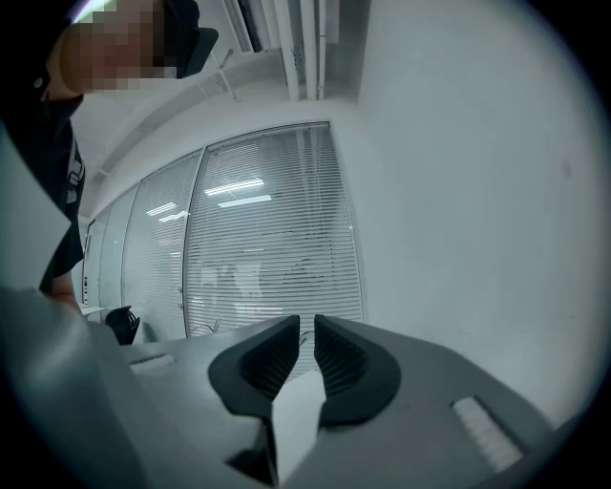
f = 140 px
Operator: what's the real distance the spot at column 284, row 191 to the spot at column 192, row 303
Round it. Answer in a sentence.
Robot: The real-world distance between the spot at column 284, row 191 and the spot at column 192, row 303 is approximately 35 inches.
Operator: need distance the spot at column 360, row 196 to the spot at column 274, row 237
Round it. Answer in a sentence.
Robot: A straight line from the spot at column 360, row 196 to the spot at column 274, row 237 would be 19 inches long.
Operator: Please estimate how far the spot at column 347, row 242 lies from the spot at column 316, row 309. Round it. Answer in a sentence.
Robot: The Euclidean distance from the spot at column 347, row 242 to the spot at column 316, row 309 measures 14 inches.
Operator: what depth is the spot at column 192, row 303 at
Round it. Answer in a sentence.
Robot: The camera is separated from the spot at column 192, row 303 by 28 inches.
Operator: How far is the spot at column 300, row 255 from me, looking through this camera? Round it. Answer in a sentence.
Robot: The spot at column 300, row 255 sits 27 inches from the camera.
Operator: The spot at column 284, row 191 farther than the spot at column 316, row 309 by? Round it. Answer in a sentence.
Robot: Seen from the camera, the spot at column 284, row 191 lies further off than the spot at column 316, row 309 by about 6 inches.
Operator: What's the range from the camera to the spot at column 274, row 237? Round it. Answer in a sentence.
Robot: From the viewpoint of this photo, the spot at column 274, row 237 is 29 inches away.
